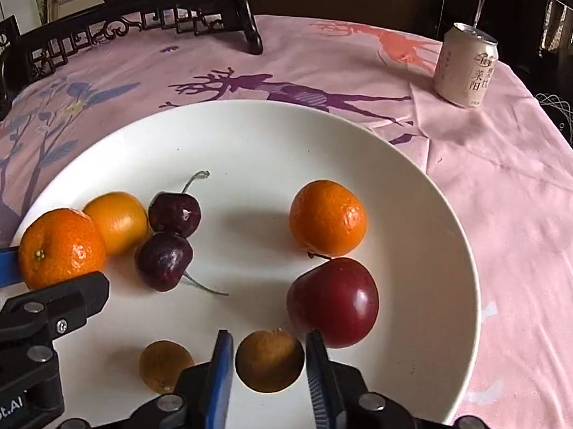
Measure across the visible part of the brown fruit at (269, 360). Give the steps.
Physical size: about 2.2 cm
Endpoints: (269, 330), (269, 393)
Apparent size = 393 - 330 = 63 px
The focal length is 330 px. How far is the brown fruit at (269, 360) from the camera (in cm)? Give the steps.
Distance from the camera = focal length * physical size / apparent size = 330 * 2.2 / 63 = 11.5 cm
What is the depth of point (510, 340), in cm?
15.3
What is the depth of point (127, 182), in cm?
20.5
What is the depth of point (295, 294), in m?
0.141
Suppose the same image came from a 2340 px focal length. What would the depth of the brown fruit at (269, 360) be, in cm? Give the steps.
Distance from the camera = focal length * physical size / apparent size = 2340 * 2.2 / 63 = 81.7 cm
